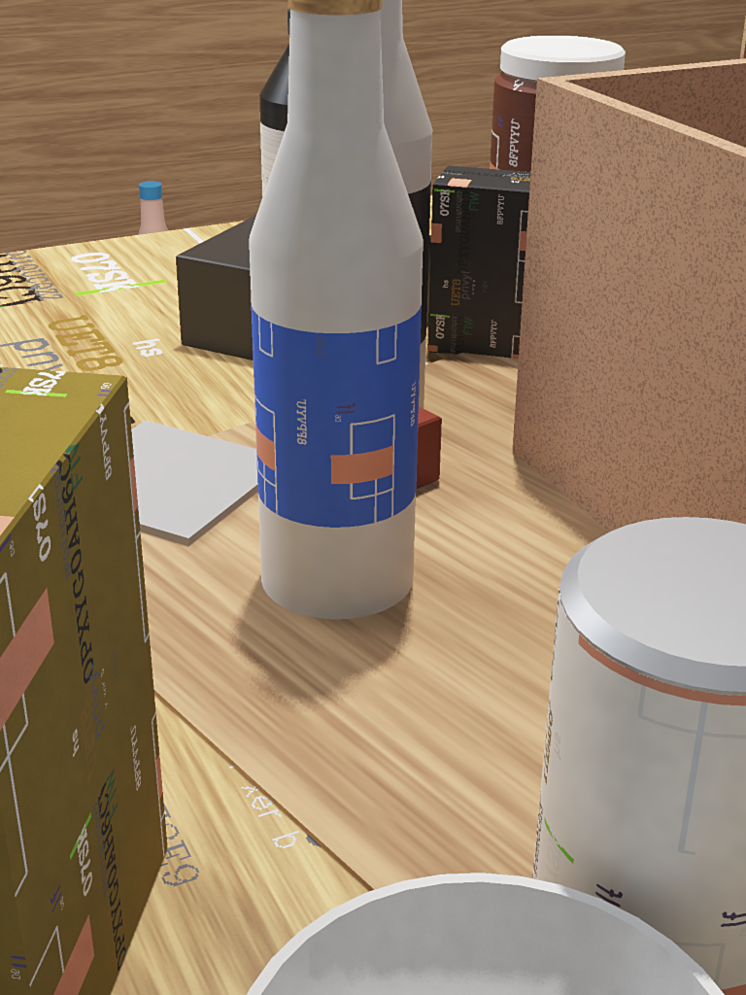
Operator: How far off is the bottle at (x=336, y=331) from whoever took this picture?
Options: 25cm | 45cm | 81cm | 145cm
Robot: 45cm
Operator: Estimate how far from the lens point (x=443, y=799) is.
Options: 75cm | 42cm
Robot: 42cm
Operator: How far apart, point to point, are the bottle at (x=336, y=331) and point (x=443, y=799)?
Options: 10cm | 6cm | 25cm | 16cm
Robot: 16cm
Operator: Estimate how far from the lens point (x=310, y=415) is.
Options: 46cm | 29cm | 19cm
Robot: 46cm
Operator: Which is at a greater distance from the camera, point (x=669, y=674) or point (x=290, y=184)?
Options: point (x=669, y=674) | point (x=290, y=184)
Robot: point (x=290, y=184)
